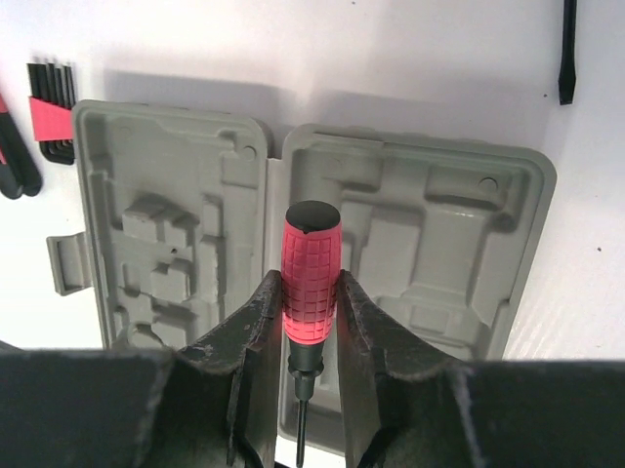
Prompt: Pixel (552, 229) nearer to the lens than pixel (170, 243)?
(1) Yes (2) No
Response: 1

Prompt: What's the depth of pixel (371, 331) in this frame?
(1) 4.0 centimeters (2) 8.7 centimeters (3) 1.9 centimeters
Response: 2

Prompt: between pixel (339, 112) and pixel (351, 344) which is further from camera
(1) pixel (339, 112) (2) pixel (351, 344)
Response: 1

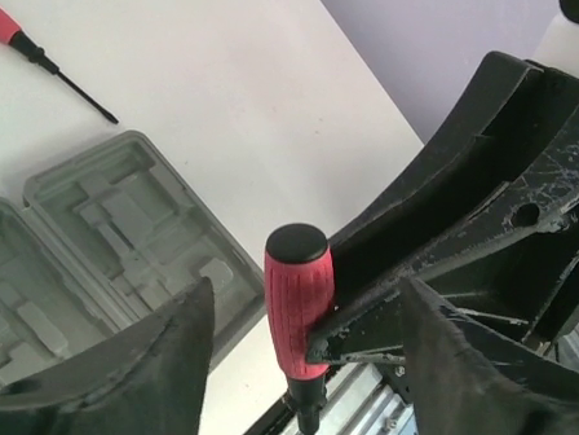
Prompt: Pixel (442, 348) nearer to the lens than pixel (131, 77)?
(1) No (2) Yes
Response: 2

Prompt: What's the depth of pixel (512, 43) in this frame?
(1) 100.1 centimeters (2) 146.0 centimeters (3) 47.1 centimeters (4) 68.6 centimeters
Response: 4

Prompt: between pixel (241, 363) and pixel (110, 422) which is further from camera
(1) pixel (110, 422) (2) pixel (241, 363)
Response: 2

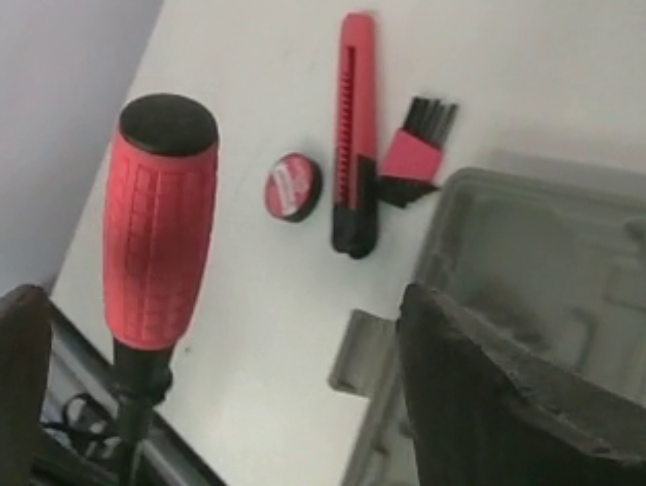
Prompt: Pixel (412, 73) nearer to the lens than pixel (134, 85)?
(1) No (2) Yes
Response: 2

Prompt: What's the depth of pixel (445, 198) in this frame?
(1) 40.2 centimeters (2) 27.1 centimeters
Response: 1

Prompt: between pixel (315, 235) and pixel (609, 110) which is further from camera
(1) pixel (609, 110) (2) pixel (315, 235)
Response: 2

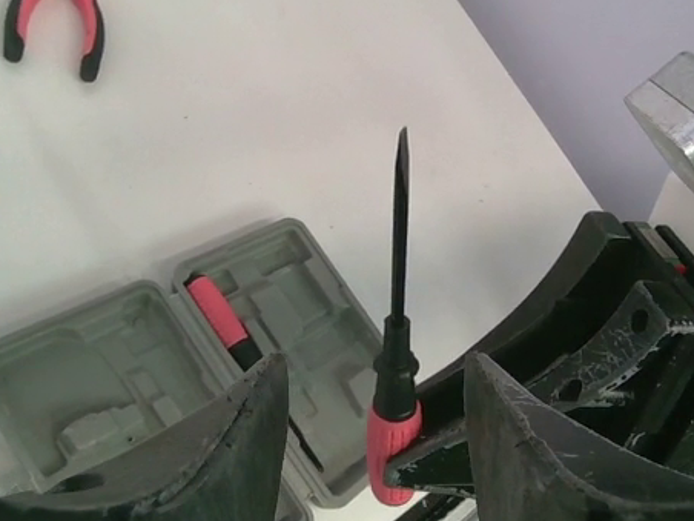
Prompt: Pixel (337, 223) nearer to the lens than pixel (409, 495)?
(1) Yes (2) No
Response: 2

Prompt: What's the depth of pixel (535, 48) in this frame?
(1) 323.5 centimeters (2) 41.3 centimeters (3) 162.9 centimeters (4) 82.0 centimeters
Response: 4

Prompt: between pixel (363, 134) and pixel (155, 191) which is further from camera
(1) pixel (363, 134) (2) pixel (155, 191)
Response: 1

